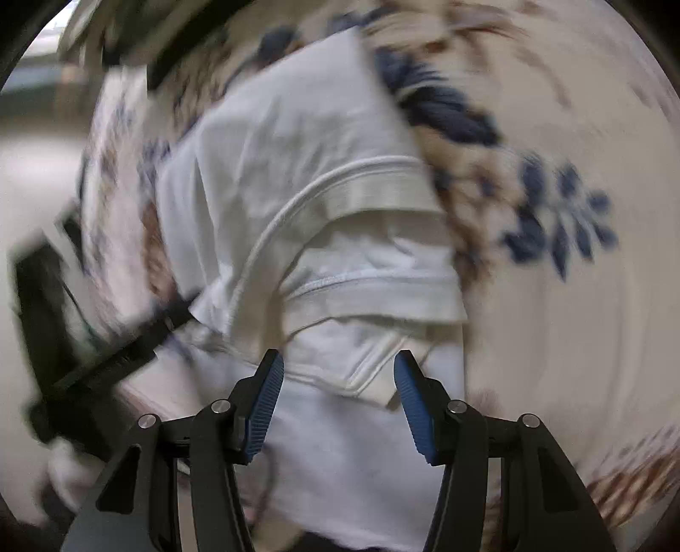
- I'd like the distance from the camera to point [151, 118]. Answer in millimetres. No need to be exact. Leave out the unit.
= 256
- How far is point [503, 185] from where the picture was taken? Answer in millimetres. No need to be exact. Leave out the unit.
= 104
- What distance separates point [216, 77] from the camera? Answer in millimetres. No need to be exact. Leave out the unit.
= 186
- 80 mm — is point [432, 127] closer than that to the camera? Return a boolean.
= false
- Estimate the distance between the camera and point [216, 84]. Answer in millimetres. No need to be exact. Leave out the unit.
= 185
- In three-dimensional space, how far apart are point [432, 127] and point [151, 118]? Answer in millimetres. No need to be exact. Leave out the unit.
= 391
